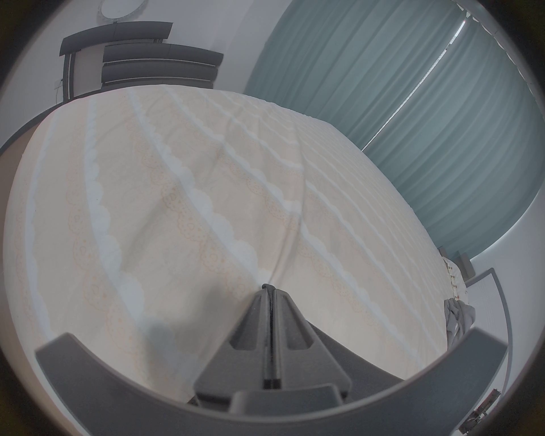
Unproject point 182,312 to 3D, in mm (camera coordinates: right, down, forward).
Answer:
(-53, 56, 70)

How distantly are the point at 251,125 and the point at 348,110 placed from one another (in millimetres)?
1350

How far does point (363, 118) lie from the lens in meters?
1.017

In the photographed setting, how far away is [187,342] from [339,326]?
12.2 cm

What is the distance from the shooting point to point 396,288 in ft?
0.594

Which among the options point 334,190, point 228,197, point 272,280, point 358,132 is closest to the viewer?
point 272,280

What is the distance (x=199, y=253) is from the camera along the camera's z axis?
0.311 feet

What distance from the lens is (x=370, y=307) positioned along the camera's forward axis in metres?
0.136

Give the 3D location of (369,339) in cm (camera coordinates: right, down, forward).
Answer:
(10.4, 12.9, 11.0)

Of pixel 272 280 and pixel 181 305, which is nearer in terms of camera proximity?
pixel 181 305

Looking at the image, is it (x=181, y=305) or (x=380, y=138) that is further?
(x=380, y=138)

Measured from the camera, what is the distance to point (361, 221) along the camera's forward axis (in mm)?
233

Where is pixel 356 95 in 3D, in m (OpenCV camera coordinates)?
(0.746, -1.090, 0.953)

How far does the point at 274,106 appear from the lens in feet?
1.519

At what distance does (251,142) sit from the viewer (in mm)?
214

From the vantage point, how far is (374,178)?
55.0cm

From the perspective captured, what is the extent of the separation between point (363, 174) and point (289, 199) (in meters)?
0.437

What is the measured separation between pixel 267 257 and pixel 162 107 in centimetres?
28.2

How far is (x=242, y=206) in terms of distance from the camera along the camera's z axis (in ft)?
0.440

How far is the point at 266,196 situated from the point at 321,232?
0.076m

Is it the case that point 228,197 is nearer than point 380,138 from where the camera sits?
Yes

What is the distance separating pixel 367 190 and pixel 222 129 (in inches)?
14.92

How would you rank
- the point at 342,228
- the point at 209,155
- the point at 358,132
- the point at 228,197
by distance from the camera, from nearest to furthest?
the point at 228,197 < the point at 209,155 < the point at 342,228 < the point at 358,132
